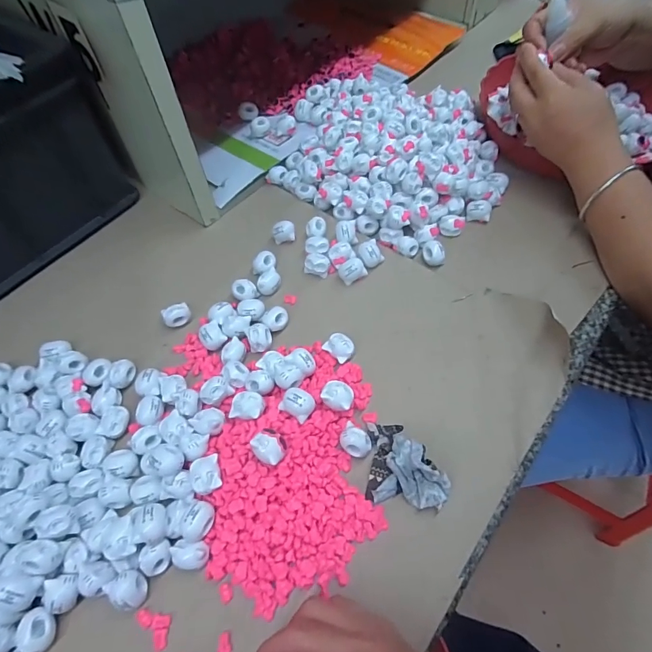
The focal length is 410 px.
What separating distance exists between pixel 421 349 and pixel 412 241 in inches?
4.75

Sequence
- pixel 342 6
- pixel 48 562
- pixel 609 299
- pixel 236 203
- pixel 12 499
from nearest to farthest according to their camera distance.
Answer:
pixel 48 562 → pixel 12 499 → pixel 609 299 → pixel 236 203 → pixel 342 6

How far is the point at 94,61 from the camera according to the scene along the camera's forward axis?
38.5 centimetres

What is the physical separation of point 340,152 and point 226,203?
143 millimetres

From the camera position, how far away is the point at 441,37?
0.653 m

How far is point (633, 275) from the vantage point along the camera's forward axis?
379 millimetres

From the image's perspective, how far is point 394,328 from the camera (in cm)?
39.6

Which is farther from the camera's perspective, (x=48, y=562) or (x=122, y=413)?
(x=122, y=413)

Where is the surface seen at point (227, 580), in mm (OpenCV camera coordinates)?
(-68, 178, 289)

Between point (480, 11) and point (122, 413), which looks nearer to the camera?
point (122, 413)

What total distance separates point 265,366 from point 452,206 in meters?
0.273

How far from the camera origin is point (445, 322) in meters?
0.392

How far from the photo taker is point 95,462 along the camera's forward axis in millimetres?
325

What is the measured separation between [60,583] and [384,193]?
0.426 m

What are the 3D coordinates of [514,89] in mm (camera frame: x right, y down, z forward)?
(193, -242, 424)

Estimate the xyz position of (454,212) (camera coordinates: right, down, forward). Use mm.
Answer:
(141, -125, 455)

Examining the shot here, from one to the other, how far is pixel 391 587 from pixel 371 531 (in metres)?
0.039

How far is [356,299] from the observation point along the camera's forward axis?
1.358 feet

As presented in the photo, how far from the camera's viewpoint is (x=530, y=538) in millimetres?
882

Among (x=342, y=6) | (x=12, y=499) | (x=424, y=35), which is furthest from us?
(x=342, y=6)

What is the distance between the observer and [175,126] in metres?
0.379

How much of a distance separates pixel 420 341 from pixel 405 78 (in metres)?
0.433
